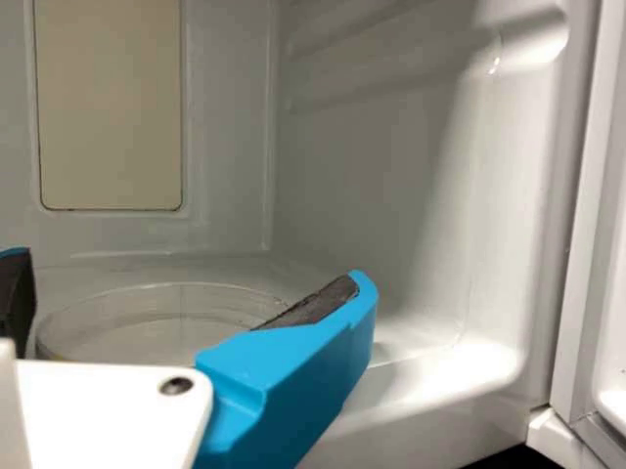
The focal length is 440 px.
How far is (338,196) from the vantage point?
30.5 centimetres

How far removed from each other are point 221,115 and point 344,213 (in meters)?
0.139

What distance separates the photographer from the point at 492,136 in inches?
7.50

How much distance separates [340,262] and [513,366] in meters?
0.144

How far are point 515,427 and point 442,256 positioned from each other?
8.1 cm

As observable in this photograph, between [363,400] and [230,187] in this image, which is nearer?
[363,400]

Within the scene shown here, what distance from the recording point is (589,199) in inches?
6.56

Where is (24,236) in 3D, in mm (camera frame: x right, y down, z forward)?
(-201, 2, 310)

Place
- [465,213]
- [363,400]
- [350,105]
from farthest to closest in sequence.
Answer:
[350,105], [465,213], [363,400]

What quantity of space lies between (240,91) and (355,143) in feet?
0.422

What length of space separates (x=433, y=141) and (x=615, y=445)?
146mm

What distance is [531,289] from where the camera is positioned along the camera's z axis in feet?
0.585

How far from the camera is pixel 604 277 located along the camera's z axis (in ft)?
0.533

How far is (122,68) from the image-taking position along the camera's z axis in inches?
12.78

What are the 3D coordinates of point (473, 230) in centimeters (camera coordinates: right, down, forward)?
(7.3, -0.2, 20.1)

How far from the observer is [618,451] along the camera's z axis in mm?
143

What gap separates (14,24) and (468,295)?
326mm

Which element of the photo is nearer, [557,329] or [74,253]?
[557,329]

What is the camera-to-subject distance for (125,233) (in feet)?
1.136

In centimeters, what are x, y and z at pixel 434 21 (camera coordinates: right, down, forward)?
(6.0, -10.4, 21.8)

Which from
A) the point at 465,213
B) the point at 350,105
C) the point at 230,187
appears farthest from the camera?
the point at 230,187

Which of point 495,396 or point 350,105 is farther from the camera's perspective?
point 350,105

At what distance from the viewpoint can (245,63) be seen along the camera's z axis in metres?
0.358
